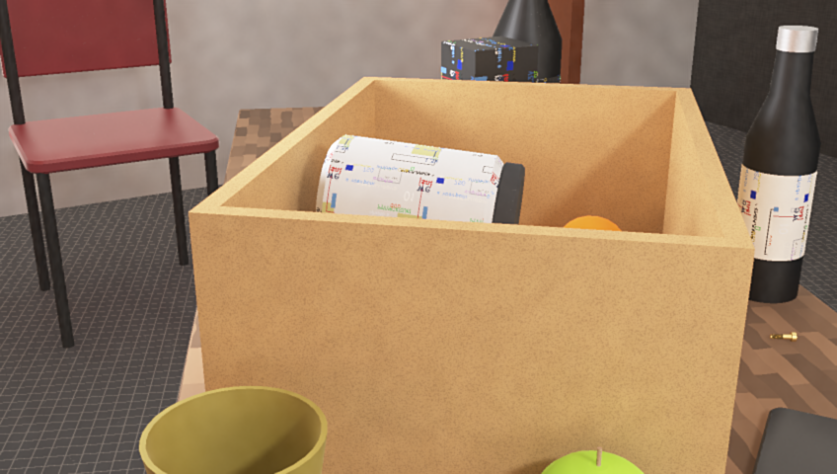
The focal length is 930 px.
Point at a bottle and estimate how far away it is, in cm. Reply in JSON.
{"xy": [782, 170], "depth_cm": 76.3}
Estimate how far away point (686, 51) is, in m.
4.299
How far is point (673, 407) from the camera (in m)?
0.498
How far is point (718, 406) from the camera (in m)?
0.493
